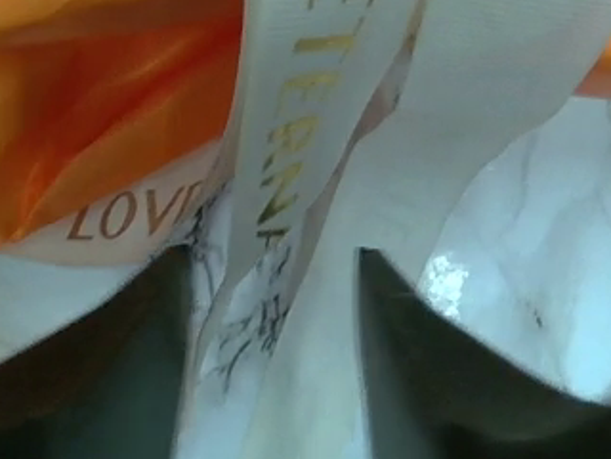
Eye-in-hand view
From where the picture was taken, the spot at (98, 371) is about 87 millimetres away.
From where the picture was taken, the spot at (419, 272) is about 191 millimetres away.
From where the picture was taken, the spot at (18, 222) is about 111 millimetres away.
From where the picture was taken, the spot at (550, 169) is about 186 millimetres away.
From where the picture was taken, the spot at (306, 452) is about 203 millimetres away.
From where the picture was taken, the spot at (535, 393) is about 84 millimetres away.
